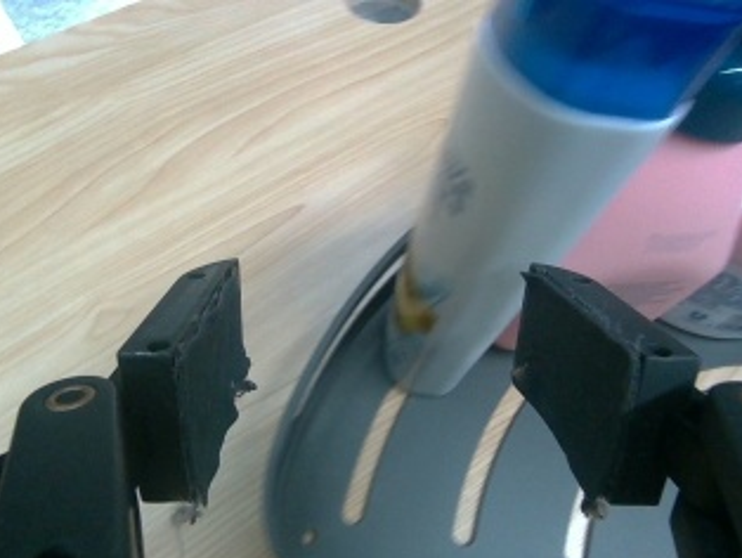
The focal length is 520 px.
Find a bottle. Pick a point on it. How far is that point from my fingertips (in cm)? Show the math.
Where the fingertips would meet: pixel (379, 318), depth ≈ 11.4 cm
Bottle: pixel (587, 67), depth ≈ 9.2 cm
Ahead = object depth − fingertip depth = 9.2 − 11.4 = -2.2 cm
Right of the fingertips ≈ 3.6 cm
Down from the fingertips ≈ -4.7 cm
Total distance = √(ahead² + right² + down²) = √((-2.2)² + 3.6² + (-4.7)²) = 6.3 cm
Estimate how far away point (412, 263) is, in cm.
16.2
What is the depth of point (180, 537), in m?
0.182
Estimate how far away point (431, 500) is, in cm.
19.0
